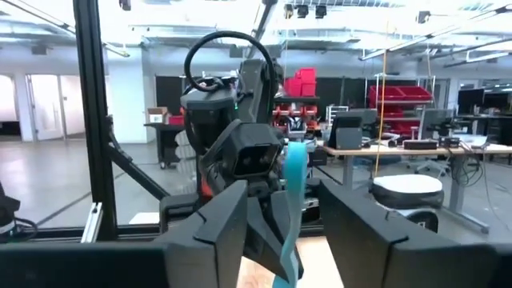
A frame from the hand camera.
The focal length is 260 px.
> displacement to the teal handle at column 296, row 172, fingertip origin, gripper axes
0.6 centimeters right, 0.6 centimeters up, 0.3 centimeters forward
